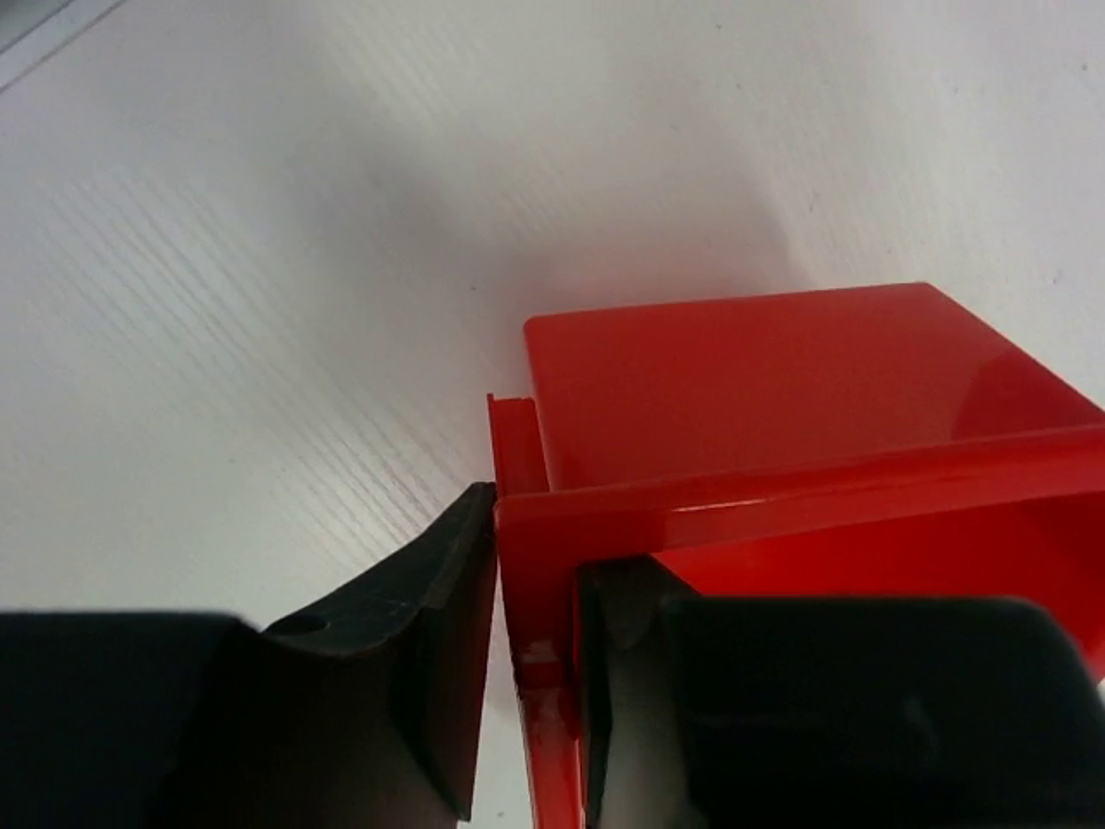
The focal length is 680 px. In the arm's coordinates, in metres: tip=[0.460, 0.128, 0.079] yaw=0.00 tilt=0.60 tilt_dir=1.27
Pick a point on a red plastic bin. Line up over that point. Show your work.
Red plastic bin: at (846, 484)
Spot straight below the gripper: (489, 434)
Error right in the picture ~ 0.037 m
Error up in the picture ~ 0.029 m (measured parallel to the ground, though from here the point appears below the landing spot)
Picture right, in the arm's axes = (cos(yaw), sin(yaw)) = (cos(0.00), sin(0.00)) = (1.000, 0.000)
Picture up, in the arm's axes = (-sin(yaw), cos(yaw)) = (0.000, 1.000)
Move = error right * picture right + error up * picture up = 0.037 * (1.000, 0.000) + 0.029 * (0.000, 1.000) = (0.037, 0.029) m
Target = tip + move = (0.460, 0.128) + (0.037, 0.029) = (0.497, 0.157) m
Distance to move = sqrt(0.037**2 + 0.029**2) = 0.047 m
Lined up already (within 0.02 m)? 0.047 >= 0.02, so no
